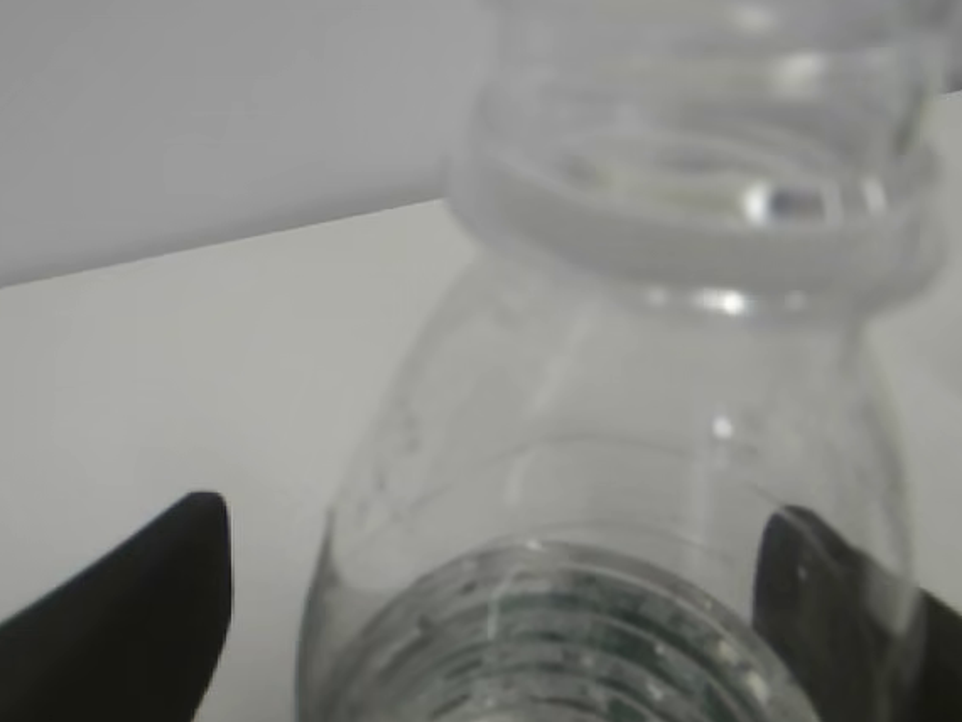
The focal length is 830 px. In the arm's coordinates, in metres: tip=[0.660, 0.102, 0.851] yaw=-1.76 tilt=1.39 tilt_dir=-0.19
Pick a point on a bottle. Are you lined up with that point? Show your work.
Bottle: at (657, 444)
Going straight down, the gripper lands: below the picture
Error right in the picture ≈ 0.053 m
Error up in the picture ≈ 0.119 m
Picture right, in the arm's axes = (cos(yaw), sin(yaw)) = (cos(-1.76), sin(-1.76)) = (-0.188, -0.982)
Picture up, in the arm's axes = (-sin(yaw), cos(yaw)) = (0.982, -0.188)
Move = error right * picture right + error up * picture up = 0.053 * (-0.188, -0.982) + 0.119 * (0.982, -0.188) = (0.107, -0.074) m
Target = tip + move = (0.660, 0.102) + (0.107, -0.074) = (0.767, 0.028) m
Length of the move = sqrt(0.107^2 + (-0.074)^2) = 0.130 m
Lined up (within 0.02 m)? 0.130 >= 0.02, so no
